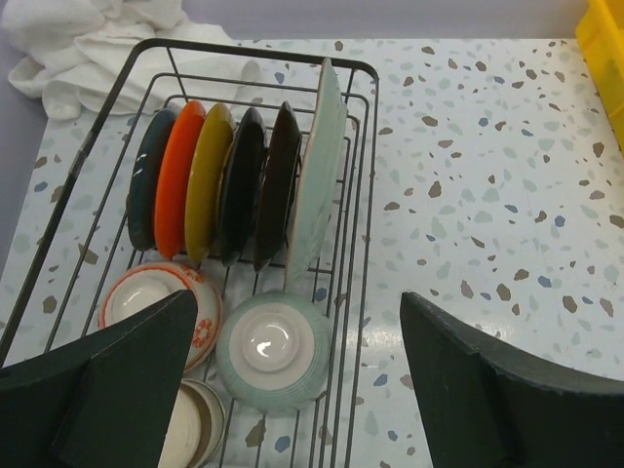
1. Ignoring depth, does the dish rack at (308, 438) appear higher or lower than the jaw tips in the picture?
The dish rack at (308, 438) is lower in the picture.
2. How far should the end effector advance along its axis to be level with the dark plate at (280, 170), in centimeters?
Something like 15 centimeters.
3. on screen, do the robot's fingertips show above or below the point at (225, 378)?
In the photo, the robot's fingertips are above the point at (225, 378).
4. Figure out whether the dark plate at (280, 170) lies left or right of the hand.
The answer is left.
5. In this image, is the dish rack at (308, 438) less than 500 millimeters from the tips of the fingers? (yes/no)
Yes
